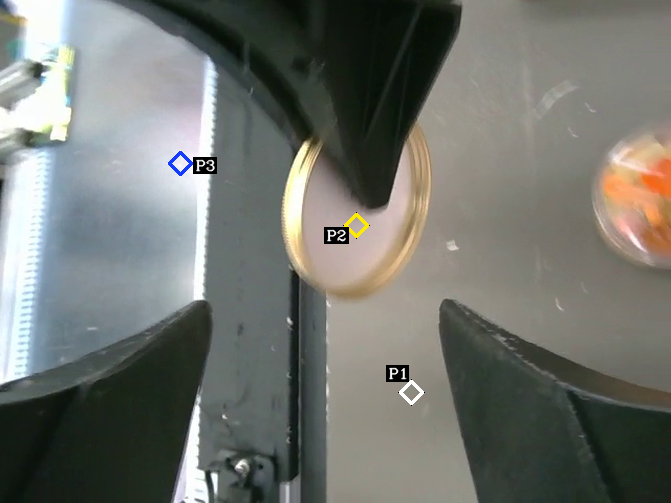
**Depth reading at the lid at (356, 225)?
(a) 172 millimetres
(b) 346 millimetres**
(a) 172 millimetres

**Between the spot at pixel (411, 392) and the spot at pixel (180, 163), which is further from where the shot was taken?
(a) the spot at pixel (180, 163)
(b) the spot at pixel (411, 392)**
(a) the spot at pixel (180, 163)

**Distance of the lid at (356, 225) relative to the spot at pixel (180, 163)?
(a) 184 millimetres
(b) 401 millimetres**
(b) 401 millimetres

